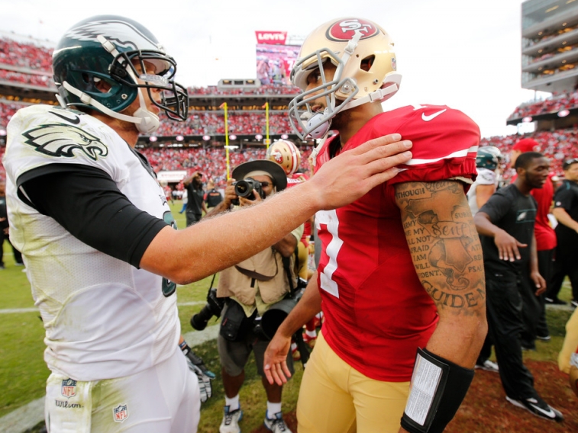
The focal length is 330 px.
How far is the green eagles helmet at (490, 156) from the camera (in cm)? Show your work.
Opposite edges: (475, 158), (502, 158)
Physical span ≈ 31.7 cm
Span in pixels = 502 − 475 = 27 px
Depth = focal length × physical span ÷ span in pixels = 330 × 31.7 ÷ 27 = 387.4 cm
